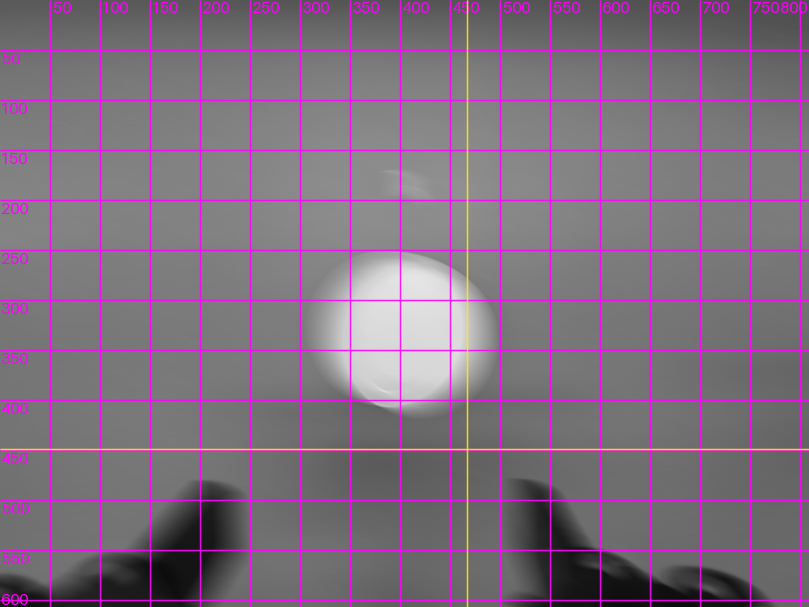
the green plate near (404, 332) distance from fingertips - 416 mm
